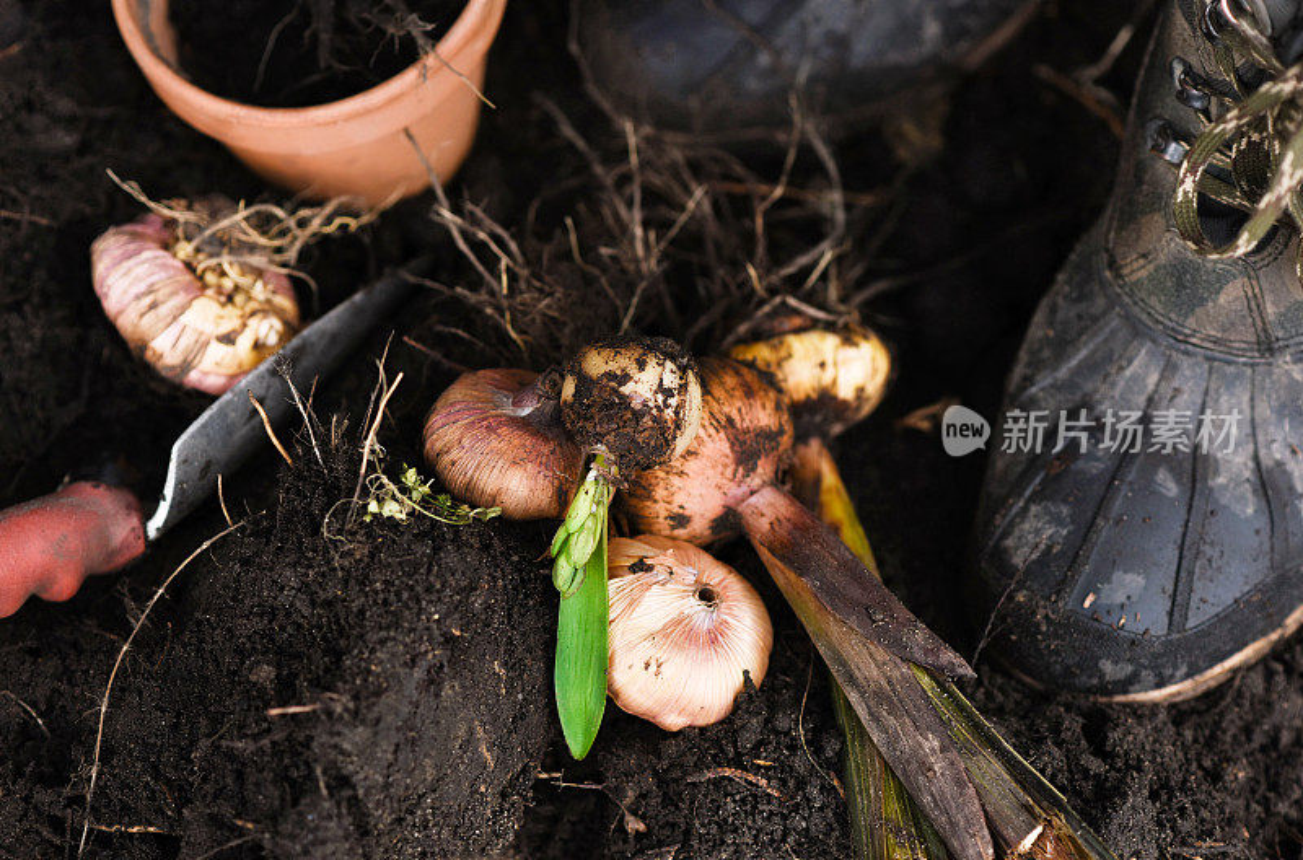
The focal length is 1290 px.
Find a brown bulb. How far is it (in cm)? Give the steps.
Position in the image: (681, 632)
Edge pixels: (652, 536), (709, 723)
Size in pixels = √((709 − 652)² + (723 − 536)²) = 195 px
Real size ≈ 5.7 cm
Depth = focal length × real size / size in pixels = 1290 × 5.7 / 195 = 37.7 cm
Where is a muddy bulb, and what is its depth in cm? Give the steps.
Position in the image: (189, 305)
Edge pixels: (92, 253), (276, 351)
Size in pixels = √((276 − 92)² + (351 − 253)²) = 208 px
Real size ≈ 6.6 cm
Depth = focal length × real size / size in pixels = 1290 × 6.6 / 208 = 40.9 cm
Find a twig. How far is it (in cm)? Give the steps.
Position in the image: (372, 440)
Edge pixels: (349, 520), (399, 373)
Size in pixels = √((399 − 349)² + (520 − 373)²) = 155 px
Real size ≈ 4.3 cm
Depth = focal length × real size / size in pixels = 1290 × 4.3 / 155 = 35.8 cm
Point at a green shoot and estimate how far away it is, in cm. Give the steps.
Position in the image: (582, 611)
Edge pixels: (579, 758), (598, 455)
Size in pixels = √((598 − 579)² + (758 − 455)²) = 304 px
Real size ≈ 8.6 cm
Depth = focal length × real size / size in pixels = 1290 × 8.6 / 304 = 36.5 cm
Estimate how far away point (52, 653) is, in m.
0.398
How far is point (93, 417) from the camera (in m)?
0.433
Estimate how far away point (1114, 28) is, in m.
0.531
